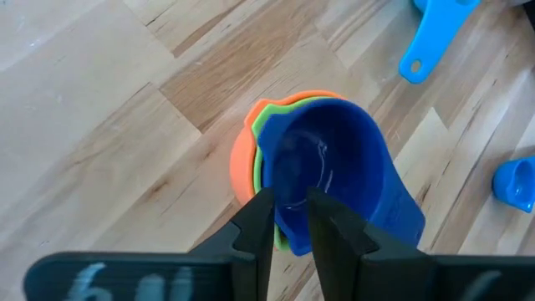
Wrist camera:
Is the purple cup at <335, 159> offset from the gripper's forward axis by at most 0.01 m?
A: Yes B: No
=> B: No
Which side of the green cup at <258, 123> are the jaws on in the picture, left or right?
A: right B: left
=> A: right
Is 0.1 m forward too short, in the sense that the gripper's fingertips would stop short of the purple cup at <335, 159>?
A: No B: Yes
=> A: No
